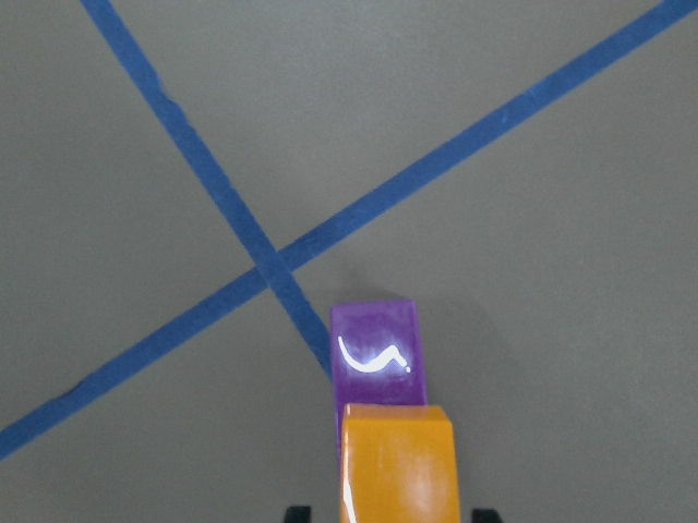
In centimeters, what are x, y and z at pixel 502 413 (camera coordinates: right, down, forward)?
(5.9, 6.0, 19.7)

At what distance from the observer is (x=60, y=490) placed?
0.665ft

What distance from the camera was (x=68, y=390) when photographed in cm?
20.4

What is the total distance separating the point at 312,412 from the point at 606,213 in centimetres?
14.0

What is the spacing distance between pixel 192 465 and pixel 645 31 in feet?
0.819

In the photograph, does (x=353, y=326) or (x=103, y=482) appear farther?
(x=103, y=482)

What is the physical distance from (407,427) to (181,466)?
0.109 meters

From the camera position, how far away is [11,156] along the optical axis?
0.678ft

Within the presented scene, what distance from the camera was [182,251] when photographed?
0.204m

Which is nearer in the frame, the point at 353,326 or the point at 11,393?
the point at 353,326

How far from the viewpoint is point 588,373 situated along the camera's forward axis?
196 millimetres

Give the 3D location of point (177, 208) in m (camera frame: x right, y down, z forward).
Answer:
(-0.070, -0.021, 0.204)

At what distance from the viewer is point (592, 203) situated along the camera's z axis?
198 millimetres

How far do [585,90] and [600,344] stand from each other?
0.100m

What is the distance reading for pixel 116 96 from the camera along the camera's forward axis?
0.675 feet

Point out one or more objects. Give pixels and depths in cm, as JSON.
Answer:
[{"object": "purple brick", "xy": [376, 355], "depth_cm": 17.0}, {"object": "orange trapezoid", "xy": [399, 463], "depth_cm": 13.8}]

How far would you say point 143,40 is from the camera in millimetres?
206
